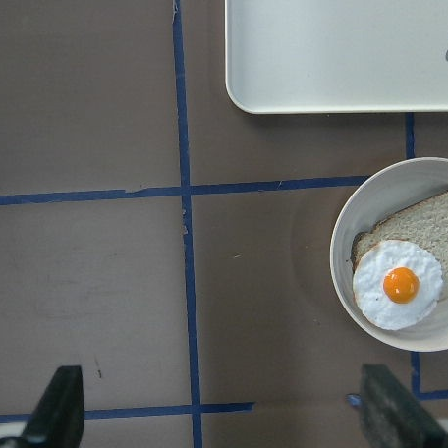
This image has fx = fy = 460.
fingertip-to-fried egg at (397, 280) lateral offset: Right: 20 centimeters.
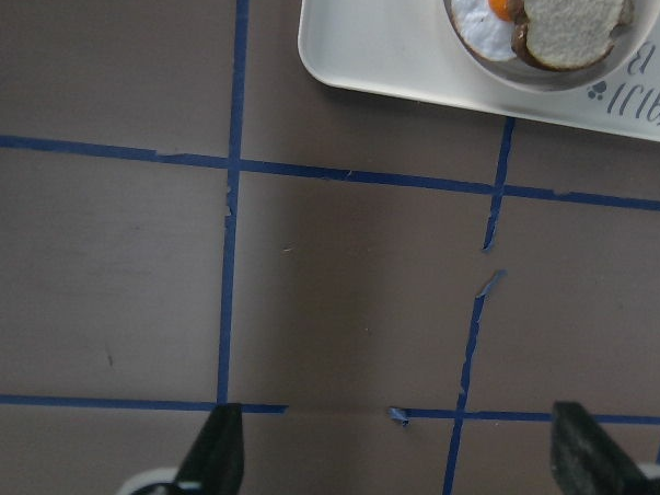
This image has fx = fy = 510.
fingertip-to-bread at (565, 12) lateral offset: Right: 15 centimeters.
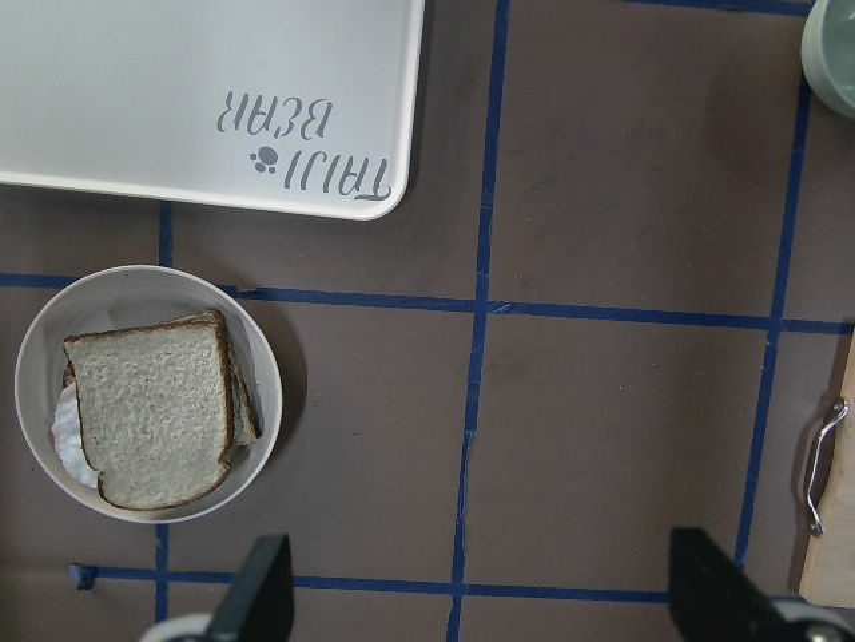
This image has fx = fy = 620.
fingertip-to-bread at (158, 387) lateral offset: Left: 21 centimeters.
